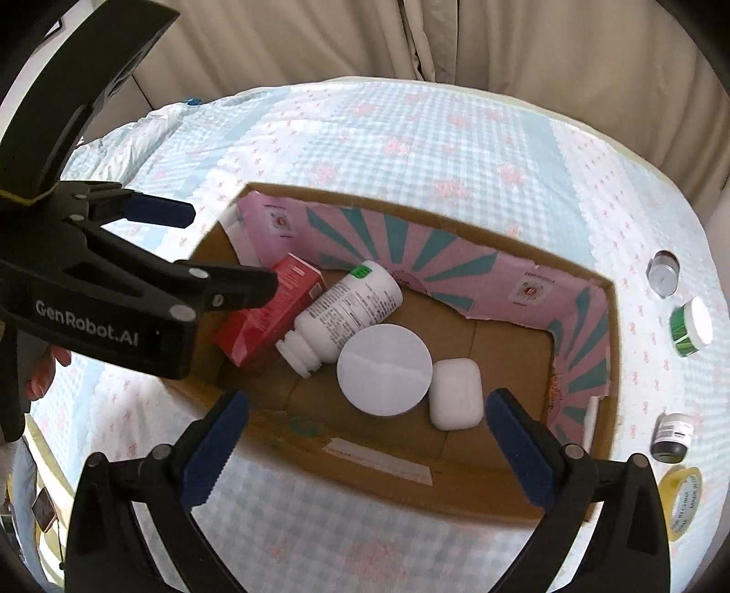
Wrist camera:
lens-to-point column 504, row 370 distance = 220 millimeters
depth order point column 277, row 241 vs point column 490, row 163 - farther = Point column 490, row 163
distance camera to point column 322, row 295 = 227 millimeters
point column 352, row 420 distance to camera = 214 millimeters
